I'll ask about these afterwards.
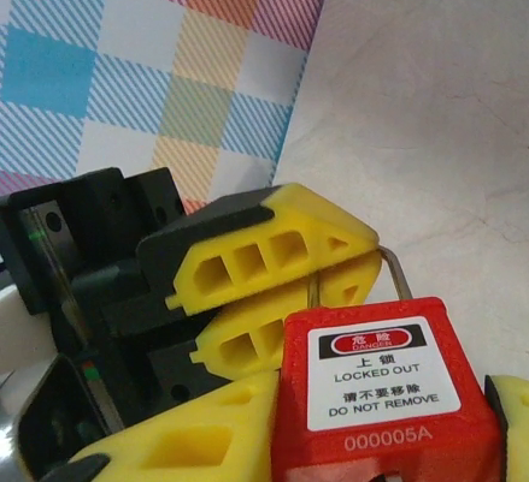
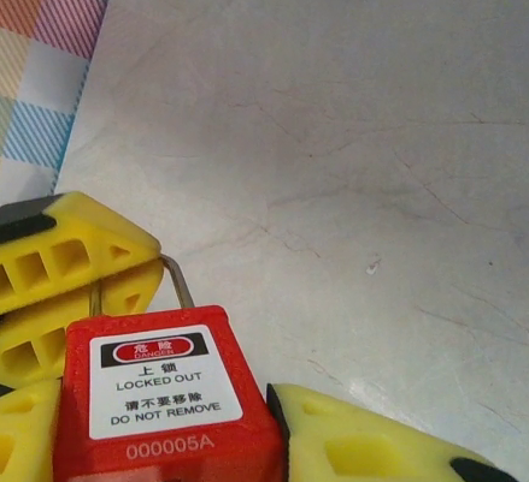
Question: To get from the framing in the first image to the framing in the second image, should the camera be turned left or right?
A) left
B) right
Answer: B) right

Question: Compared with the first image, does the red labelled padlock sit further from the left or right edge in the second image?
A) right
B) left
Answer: A) right

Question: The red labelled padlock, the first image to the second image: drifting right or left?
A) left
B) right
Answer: A) left

